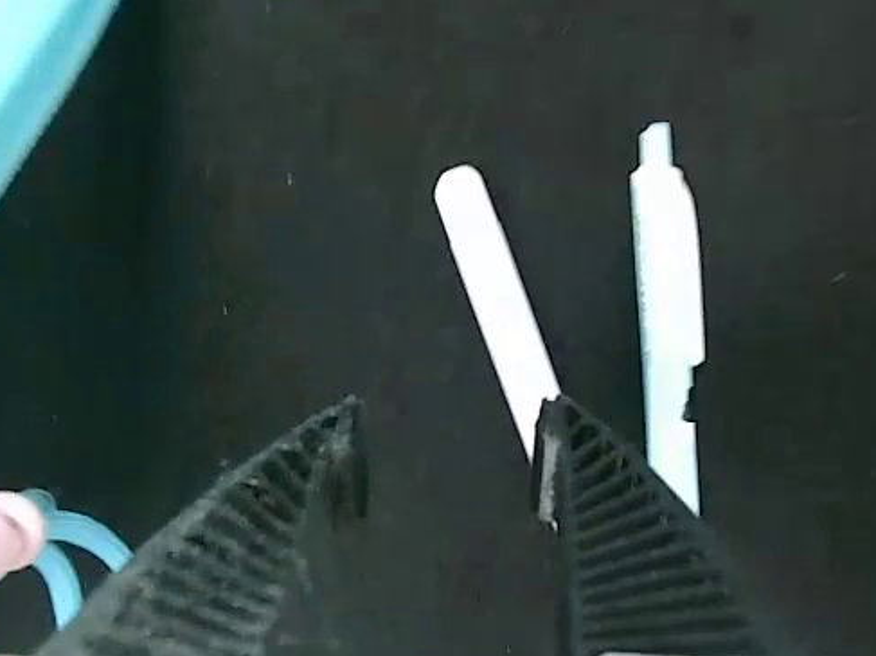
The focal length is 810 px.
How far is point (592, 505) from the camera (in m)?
0.110
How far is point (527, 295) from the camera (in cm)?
20.6
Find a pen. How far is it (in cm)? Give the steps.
Pixel: (670, 275)
Edge pixels: (639, 320), (702, 316)
Apparent size = sqrt((702 - 639)^2 + (320 - 316)^2) = 63 px
True size ≈ 1.6 cm
Distance from the camera = focal length * true size / apparent size = 810 * 1.6 / 63 = 20.6 cm
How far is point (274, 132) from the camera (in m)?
0.202
